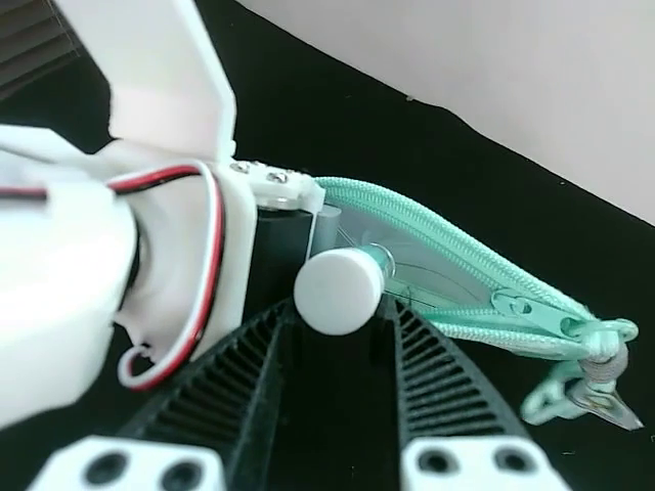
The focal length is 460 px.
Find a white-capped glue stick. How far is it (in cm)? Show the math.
Position in the image: (340, 283)
Endpoints: (304, 266), (379, 303)
Apparent size = sqrt((379 - 304)**2 + (303 - 266)**2) = 84 px
Actual size ~ 2.3 cm
Distance = focal length * actual size / apparent size = 460 * 2.3 / 84 = 12.6 cm
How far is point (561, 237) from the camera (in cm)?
41.7
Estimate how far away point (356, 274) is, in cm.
12.6
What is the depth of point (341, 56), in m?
0.570
